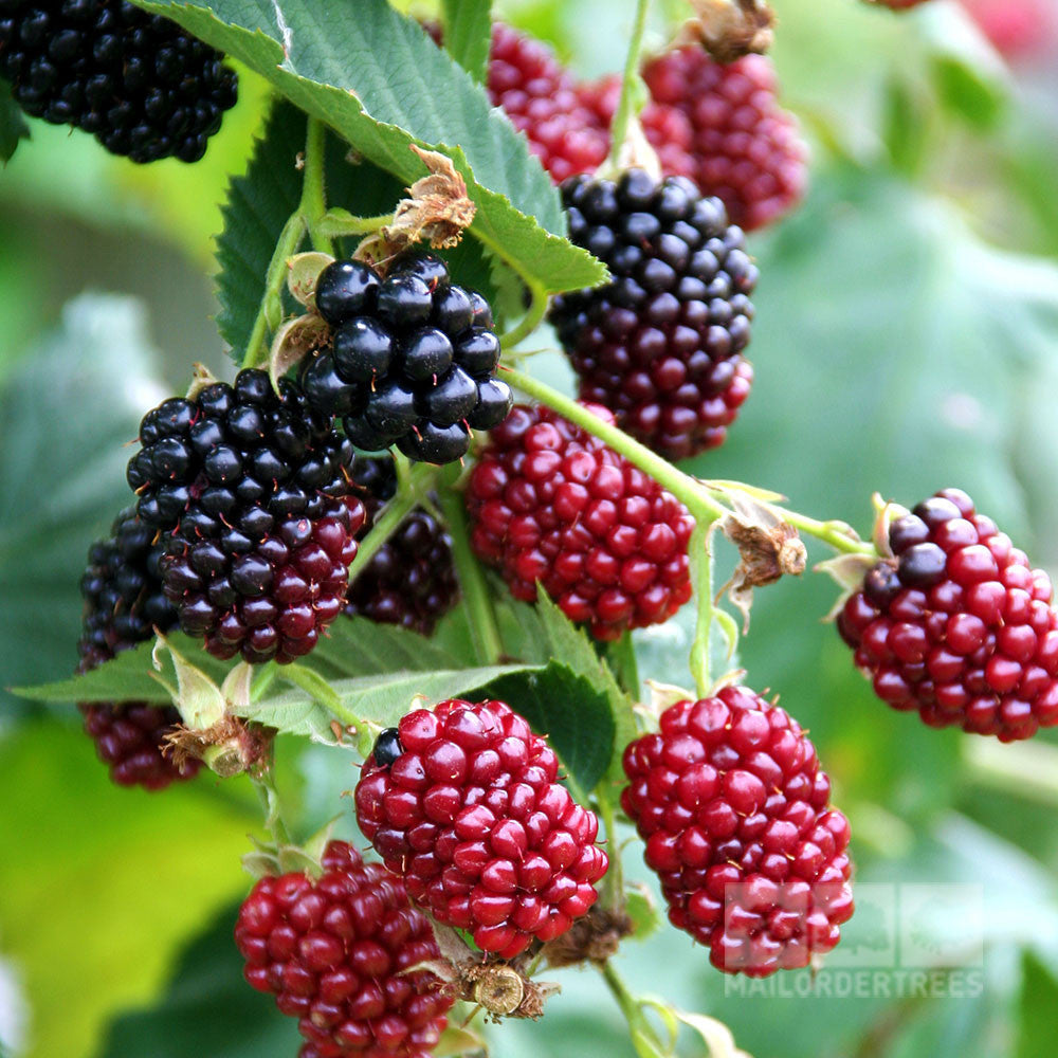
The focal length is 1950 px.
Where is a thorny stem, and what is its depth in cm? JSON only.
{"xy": [291, 242], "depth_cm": 16.1}
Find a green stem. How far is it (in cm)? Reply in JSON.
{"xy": [621, 445], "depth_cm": 16.6}
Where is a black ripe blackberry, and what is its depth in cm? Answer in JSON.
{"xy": [658, 309], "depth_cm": 17.8}
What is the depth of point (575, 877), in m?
0.15
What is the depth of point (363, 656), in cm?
17.4
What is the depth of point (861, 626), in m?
0.17
